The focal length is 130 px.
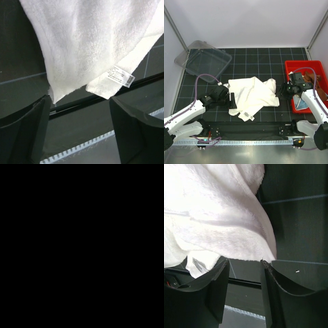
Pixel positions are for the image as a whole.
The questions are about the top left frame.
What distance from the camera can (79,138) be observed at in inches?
12.22

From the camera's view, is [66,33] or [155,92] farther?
[155,92]

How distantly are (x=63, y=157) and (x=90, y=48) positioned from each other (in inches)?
10.87

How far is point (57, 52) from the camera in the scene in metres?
0.141

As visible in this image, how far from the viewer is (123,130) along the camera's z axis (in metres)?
0.100

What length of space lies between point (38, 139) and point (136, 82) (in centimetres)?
26.8

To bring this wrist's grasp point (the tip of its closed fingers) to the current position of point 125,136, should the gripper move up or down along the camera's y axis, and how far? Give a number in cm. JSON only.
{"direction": "down", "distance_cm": 2.0}

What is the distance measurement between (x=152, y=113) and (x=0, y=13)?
0.427 m

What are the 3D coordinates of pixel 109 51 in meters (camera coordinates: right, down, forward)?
(0.036, -0.040, 0.175)

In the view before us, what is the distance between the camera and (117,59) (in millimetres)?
193

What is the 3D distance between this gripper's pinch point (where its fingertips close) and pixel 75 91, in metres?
0.102

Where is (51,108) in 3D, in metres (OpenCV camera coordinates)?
(-0.055, 0.048, 0.246)

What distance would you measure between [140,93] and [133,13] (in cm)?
21.7

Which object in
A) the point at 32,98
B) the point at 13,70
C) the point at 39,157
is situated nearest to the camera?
the point at 39,157

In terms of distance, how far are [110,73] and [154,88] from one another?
6.93 inches

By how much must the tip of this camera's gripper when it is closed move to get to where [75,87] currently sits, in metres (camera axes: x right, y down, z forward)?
(-0.005, -0.012, 0.024)

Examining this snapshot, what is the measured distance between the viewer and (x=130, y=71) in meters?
0.256

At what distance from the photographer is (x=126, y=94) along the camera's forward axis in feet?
1.022

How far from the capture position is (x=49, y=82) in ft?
0.487

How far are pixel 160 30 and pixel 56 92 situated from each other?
7.20 inches

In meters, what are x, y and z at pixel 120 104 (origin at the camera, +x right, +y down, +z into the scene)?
(0.032, 0.019, 0.111)

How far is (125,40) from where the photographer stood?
0.178 m

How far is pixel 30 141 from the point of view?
0.088 meters

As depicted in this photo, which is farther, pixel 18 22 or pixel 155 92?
pixel 155 92

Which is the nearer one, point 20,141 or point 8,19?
point 20,141

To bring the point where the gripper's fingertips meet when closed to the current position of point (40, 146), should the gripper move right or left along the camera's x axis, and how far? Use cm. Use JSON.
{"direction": "left", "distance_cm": 3.2}

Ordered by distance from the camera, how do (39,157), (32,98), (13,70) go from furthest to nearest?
1. (32,98)
2. (13,70)
3. (39,157)
